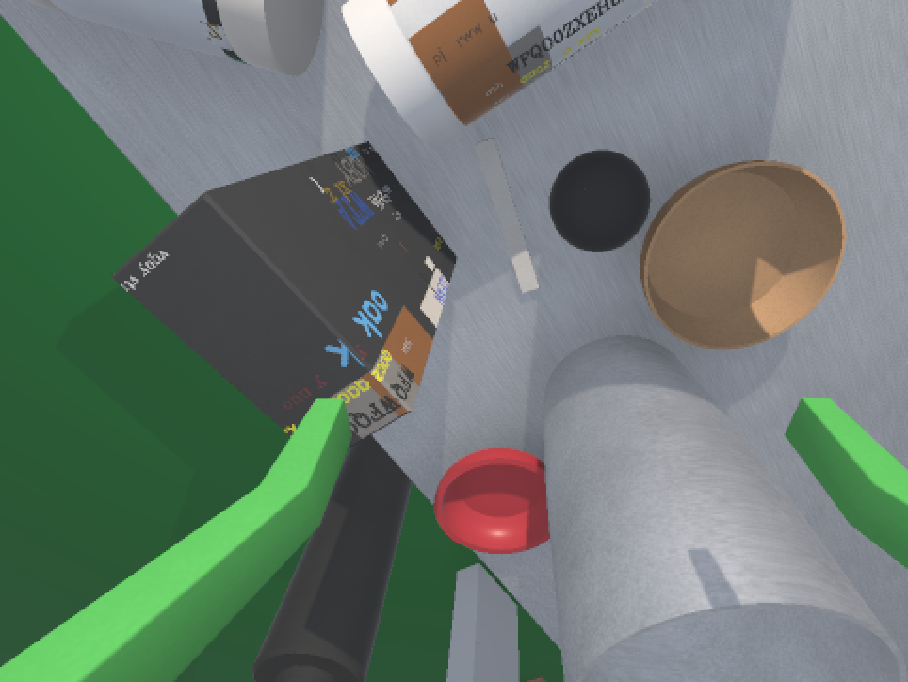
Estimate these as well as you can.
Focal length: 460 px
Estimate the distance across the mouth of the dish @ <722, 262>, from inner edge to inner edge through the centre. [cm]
8.4
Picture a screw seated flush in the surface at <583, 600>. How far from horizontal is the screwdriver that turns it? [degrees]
0
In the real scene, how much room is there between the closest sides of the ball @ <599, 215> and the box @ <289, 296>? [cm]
5.1
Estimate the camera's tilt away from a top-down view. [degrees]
29
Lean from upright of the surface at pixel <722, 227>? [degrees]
90
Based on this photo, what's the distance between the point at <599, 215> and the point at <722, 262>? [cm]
8.6
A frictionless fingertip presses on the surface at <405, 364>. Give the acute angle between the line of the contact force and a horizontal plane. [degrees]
0
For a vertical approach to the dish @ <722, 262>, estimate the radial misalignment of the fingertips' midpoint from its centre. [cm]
9.6
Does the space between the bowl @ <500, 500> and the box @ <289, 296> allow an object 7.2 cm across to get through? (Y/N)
Y
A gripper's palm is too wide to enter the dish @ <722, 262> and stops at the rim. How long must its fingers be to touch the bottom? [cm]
2.2
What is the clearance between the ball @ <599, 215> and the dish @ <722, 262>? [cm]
0.6
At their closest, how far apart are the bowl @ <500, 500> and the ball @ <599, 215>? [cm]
12.9
